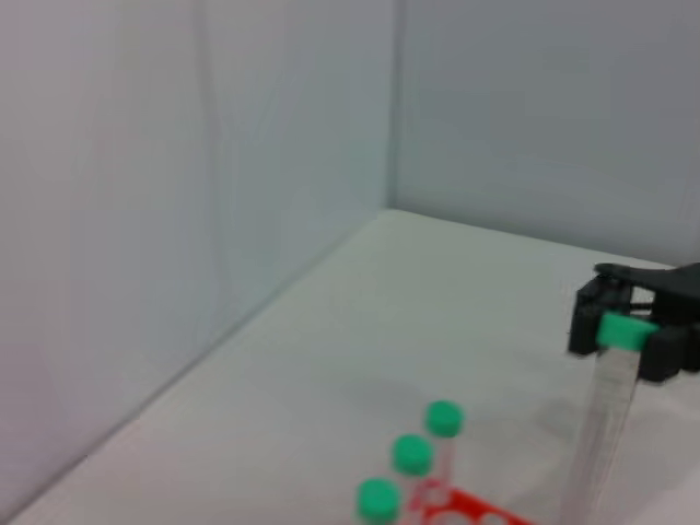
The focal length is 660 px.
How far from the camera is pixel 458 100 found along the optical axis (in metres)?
0.785

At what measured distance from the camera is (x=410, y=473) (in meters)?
0.335

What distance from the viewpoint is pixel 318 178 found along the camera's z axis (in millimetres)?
687

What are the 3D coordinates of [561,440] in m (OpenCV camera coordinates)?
(0.169, 0.135, 0.519)

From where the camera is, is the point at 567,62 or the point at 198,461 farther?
the point at 567,62

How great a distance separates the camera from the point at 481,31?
73.8 centimetres

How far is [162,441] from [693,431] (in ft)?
1.361

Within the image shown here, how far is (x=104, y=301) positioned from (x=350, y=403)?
208 millimetres

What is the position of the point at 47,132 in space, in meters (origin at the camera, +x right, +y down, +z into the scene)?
(-0.168, -0.075, 0.382)

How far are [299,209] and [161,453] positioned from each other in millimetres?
280

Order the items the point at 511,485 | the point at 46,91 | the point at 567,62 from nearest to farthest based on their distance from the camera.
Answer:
the point at 46,91 → the point at 511,485 → the point at 567,62

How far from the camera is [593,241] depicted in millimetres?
798

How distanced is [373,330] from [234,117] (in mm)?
237

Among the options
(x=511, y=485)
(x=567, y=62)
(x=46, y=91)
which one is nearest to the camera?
(x=46, y=91)

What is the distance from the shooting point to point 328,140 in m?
0.684

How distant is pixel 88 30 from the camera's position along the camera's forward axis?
0.388 meters

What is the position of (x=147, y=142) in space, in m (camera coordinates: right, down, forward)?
(-0.133, -0.083, 0.454)

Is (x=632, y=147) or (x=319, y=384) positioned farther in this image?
(x=632, y=147)

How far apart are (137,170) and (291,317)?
0.243m

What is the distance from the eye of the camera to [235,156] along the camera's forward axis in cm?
54.9

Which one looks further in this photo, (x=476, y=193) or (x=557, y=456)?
(x=476, y=193)

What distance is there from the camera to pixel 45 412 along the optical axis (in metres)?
0.439

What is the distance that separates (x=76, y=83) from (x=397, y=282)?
40.9cm
